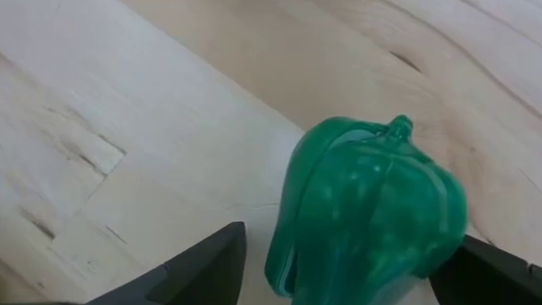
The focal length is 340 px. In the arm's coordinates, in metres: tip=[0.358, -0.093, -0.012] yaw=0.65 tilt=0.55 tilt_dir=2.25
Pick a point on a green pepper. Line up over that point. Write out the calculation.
Green pepper: pixel (371, 224)
Spot straight below the gripper: (335, 234)
Error right in the picture ≈ 0.006 m
Error up in the picture ≈ 0.001 m
Picture right, in the arm's axes = (cos(yaw), sin(yaw)) = (cos(0.65), sin(0.65)) = (0.796, 0.605)
Picture up, in the arm's axes = (-sin(yaw), cos(yaw)) = (-0.605, 0.796)
Move = error right × picture right + error up × picture up = 0.006 × (0.796, 0.605) + 0.001 × (-0.605, 0.796) = (0.004, 0.004) m
New position = tip + move = (0.358, -0.093) + (0.004, 0.004) = (0.362, -0.089) m
Length of the move = √(0.004² + 0.004²) = 0.006 m
Lined up before the move (within 0.02 m)? 0.006 < 0.02, so yes
